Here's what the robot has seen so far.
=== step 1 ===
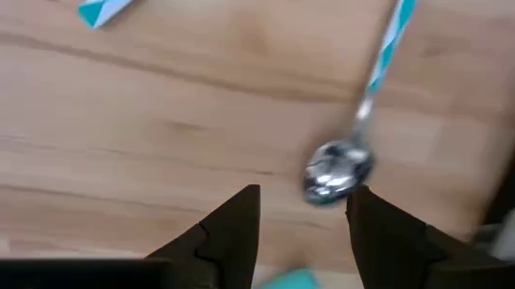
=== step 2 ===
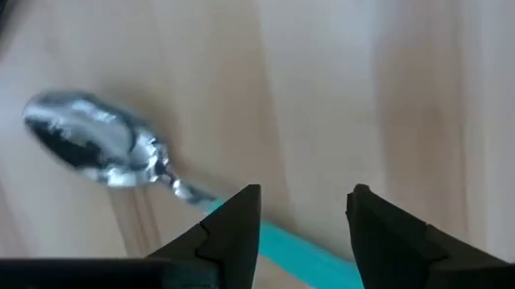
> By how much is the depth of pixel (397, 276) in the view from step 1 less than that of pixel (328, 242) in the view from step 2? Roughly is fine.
0.08 m
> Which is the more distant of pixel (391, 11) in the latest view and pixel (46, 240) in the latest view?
pixel (46, 240) in the latest view
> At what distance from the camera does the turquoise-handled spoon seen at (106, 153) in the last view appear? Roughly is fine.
approximately 0.13 m
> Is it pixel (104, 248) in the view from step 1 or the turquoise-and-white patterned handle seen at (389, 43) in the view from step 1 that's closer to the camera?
the turquoise-and-white patterned handle seen at (389, 43) in the view from step 1
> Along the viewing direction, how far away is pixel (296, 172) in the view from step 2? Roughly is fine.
approximately 0.14 m
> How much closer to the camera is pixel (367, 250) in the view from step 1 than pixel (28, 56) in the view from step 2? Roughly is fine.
0.06 m
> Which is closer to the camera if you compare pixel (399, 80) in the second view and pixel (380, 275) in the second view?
pixel (380, 275) in the second view
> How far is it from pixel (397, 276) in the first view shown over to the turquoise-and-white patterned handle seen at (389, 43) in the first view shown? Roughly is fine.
approximately 0.13 m
